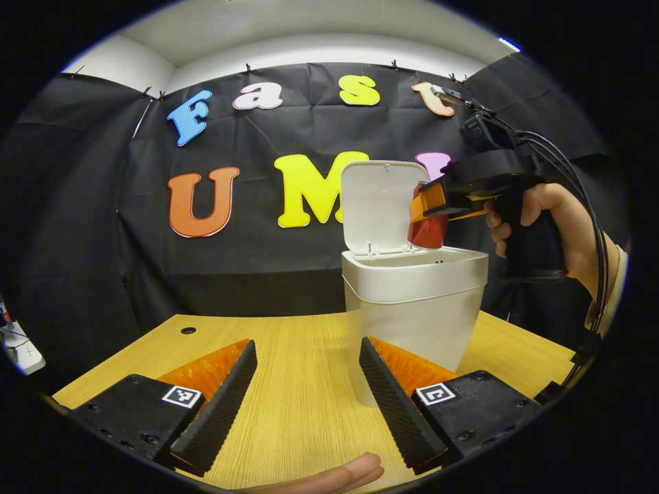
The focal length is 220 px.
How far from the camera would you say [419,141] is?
0.768 metres

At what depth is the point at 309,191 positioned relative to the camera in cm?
72.0

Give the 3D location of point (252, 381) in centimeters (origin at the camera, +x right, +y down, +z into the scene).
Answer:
(-14.7, 30.5, 33.9)

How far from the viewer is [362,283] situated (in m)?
0.240

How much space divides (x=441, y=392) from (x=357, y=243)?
34.8 centimetres

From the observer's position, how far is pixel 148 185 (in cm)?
62.4

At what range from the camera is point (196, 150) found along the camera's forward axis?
66.9 cm

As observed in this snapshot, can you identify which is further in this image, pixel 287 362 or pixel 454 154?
pixel 454 154

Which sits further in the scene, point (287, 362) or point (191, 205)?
point (191, 205)

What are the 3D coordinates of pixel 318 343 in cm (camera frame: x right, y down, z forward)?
(-2.5, 27.6, 50.5)

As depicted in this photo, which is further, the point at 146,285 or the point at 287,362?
the point at 146,285

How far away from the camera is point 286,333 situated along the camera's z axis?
55.8 cm

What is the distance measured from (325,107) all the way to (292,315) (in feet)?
3.026

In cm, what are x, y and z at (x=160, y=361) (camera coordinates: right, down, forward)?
(-39.6, 30.9, 33.6)

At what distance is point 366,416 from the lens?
25.2cm

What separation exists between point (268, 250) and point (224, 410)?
656 millimetres

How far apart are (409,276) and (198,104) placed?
43.49 inches

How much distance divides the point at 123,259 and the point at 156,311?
286 mm

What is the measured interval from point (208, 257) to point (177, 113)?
785mm

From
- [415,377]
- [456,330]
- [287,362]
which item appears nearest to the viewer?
[415,377]

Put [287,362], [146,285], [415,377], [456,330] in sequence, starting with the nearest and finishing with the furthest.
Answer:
[415,377] → [456,330] → [287,362] → [146,285]

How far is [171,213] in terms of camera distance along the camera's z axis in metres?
0.653

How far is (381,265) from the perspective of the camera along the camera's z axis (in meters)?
0.397
